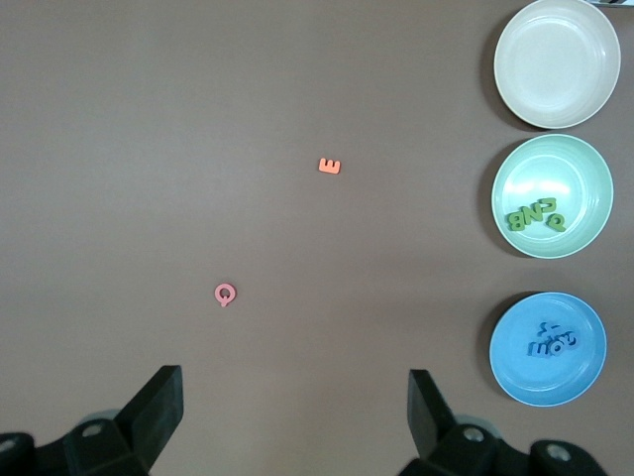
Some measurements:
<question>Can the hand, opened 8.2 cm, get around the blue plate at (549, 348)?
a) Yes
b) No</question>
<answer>b) No</answer>
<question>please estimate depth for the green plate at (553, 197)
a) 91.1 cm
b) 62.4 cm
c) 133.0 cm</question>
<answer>b) 62.4 cm</answer>
